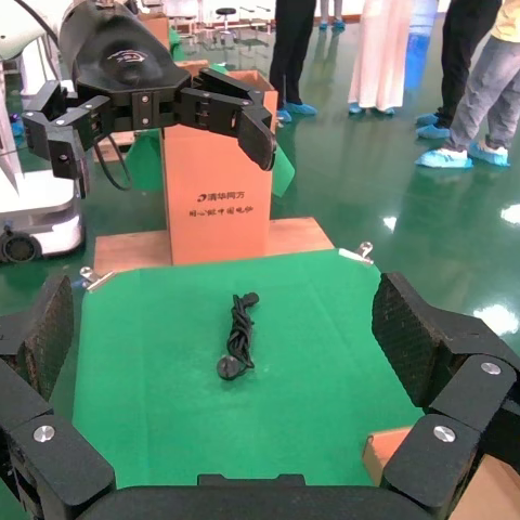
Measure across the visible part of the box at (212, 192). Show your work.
Real size ≈ 36.2 cm
Opposite edges: (166, 195), (271, 189)
Apparent size = √((271 − 166)² + (195 − 189)²) = 105 px
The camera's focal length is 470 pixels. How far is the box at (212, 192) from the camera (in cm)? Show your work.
Distance from the camera = focal length × real size ÷ apparent size = 470 × 36.2 ÷ 105 = 162.0 cm
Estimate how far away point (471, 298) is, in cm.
173.0
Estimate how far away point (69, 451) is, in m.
0.080
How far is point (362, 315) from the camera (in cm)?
84.5
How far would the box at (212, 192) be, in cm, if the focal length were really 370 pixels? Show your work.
Distance from the camera = focal length × real size ÷ apparent size = 370 × 36.2 ÷ 105 = 127.6 cm
